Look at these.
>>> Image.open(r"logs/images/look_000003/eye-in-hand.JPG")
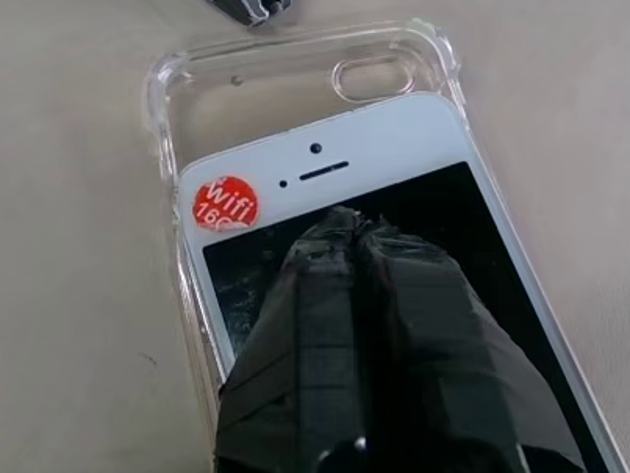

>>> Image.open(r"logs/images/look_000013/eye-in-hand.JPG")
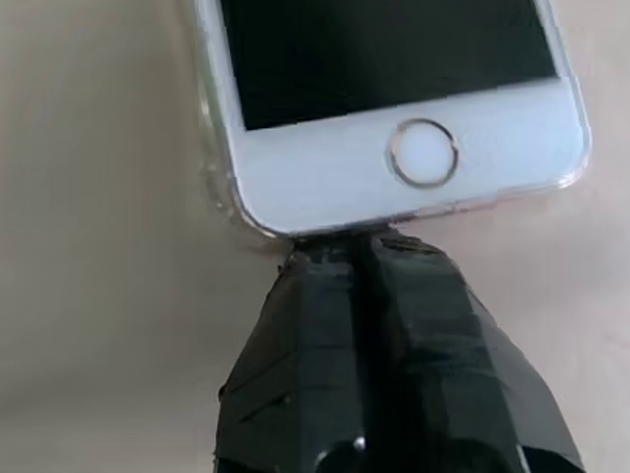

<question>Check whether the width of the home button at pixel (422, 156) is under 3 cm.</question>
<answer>Yes</answer>
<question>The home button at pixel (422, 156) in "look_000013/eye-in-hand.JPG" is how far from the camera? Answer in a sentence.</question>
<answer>The camera is 9.7 cm from the home button at pixel (422, 156) in "look_000013/eye-in-hand.JPG".</answer>
